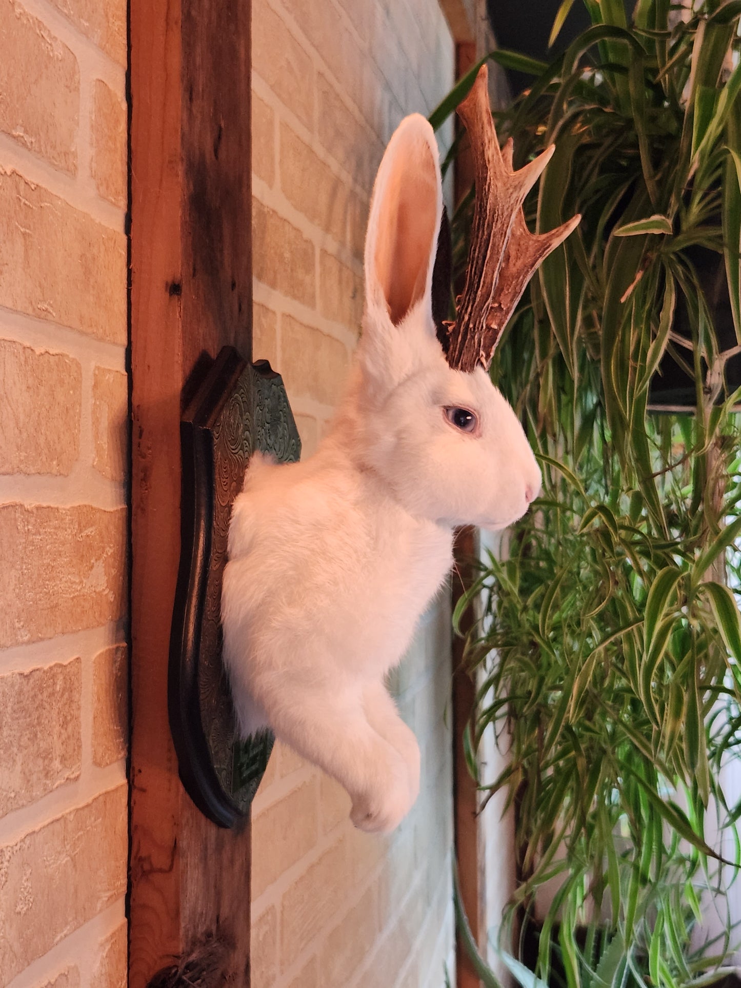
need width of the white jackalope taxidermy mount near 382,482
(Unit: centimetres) 13.6 centimetres
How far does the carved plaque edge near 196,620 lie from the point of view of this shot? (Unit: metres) 0.551 metres
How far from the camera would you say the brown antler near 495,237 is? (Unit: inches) 22.7 inches
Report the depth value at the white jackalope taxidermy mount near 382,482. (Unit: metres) 0.574 metres
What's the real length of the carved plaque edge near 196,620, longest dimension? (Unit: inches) 9.4 inches
